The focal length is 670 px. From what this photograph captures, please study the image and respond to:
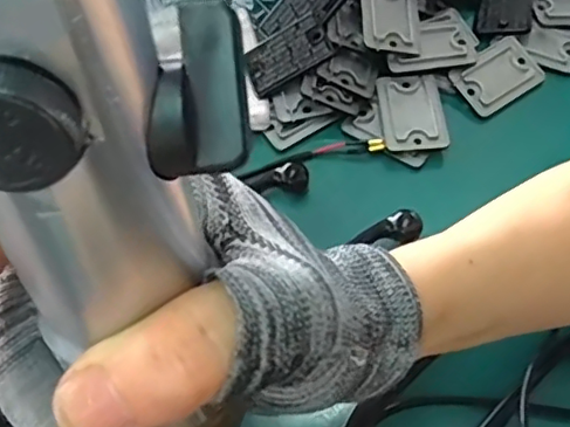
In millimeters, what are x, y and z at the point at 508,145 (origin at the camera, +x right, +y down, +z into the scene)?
(134, -41, 396)

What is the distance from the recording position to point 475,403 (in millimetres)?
308

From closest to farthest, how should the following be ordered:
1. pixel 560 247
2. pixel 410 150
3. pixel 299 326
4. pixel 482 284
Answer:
1. pixel 299 326
2. pixel 482 284
3. pixel 560 247
4. pixel 410 150

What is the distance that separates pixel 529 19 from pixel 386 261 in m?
0.292

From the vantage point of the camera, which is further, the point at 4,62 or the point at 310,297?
the point at 310,297

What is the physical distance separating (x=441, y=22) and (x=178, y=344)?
0.339 metres

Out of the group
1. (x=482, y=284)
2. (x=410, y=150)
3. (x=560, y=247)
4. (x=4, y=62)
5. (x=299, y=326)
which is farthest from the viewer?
(x=410, y=150)

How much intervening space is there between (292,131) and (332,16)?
0.243 ft

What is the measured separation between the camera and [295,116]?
0.392 metres

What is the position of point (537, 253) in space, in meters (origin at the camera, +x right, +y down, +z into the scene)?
(0.091, 0.014, 0.238)

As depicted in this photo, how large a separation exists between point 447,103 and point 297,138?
0.093 metres

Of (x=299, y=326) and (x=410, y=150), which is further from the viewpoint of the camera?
(x=410, y=150)

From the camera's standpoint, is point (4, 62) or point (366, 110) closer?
point (4, 62)

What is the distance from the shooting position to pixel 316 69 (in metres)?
0.389

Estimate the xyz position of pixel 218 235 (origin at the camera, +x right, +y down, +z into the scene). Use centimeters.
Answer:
(-1.5, 0.5, 15.4)

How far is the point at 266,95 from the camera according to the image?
39.7cm

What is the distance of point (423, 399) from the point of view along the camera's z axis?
31.1 centimetres

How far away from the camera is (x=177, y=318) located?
0.409 ft

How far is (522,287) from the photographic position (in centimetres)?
23.5

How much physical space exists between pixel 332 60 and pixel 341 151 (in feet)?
0.181

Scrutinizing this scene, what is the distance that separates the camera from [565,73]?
405 mm

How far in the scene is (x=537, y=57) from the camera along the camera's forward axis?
16.06 inches

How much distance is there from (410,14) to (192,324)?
1.075 feet
